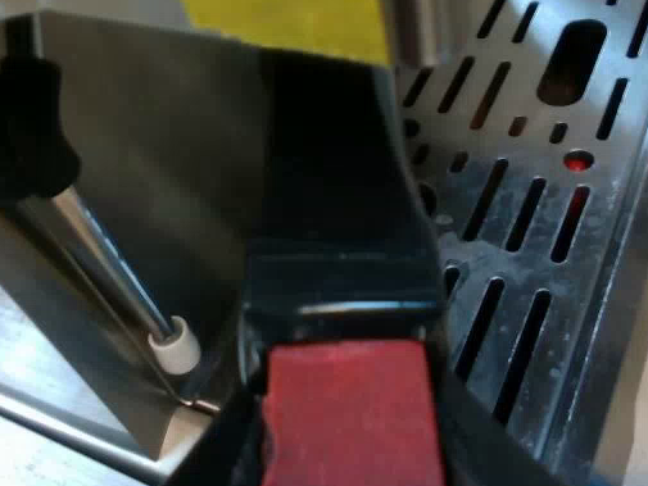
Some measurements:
What depth would a depth sensor at the camera report for pixel (17, 372) (cm)? A rough figure will do.
approximately 28 centimeters
How far away does pixel (325, 360) sit from the point where this was shot (cm)? A rough figure will do.
approximately 9 centimeters
Tell me: pixel (307, 267) or pixel (110, 325), which is nearer the camera?
pixel (307, 267)
